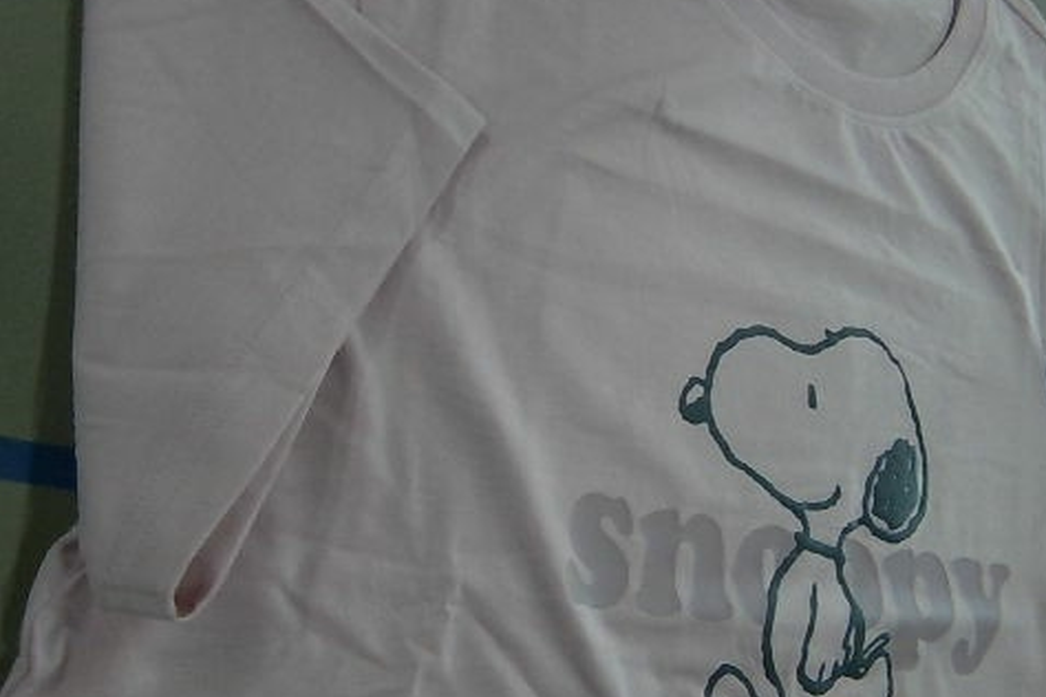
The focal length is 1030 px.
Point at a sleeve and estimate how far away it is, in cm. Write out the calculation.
Position in the image: (270, 151)
Opposite edges: (79, 228), (410, 237)
Span in pixels = √((410 - 79)² + (237 - 228)²) = 331 px
Physical span ≈ 8.9 cm
Distance from the camera = focal length · physical span / span in pixels = 1030 · 8.9 / 331 = 27.7 cm
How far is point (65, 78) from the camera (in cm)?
25.8
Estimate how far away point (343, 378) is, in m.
0.285
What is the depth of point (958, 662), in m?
0.394
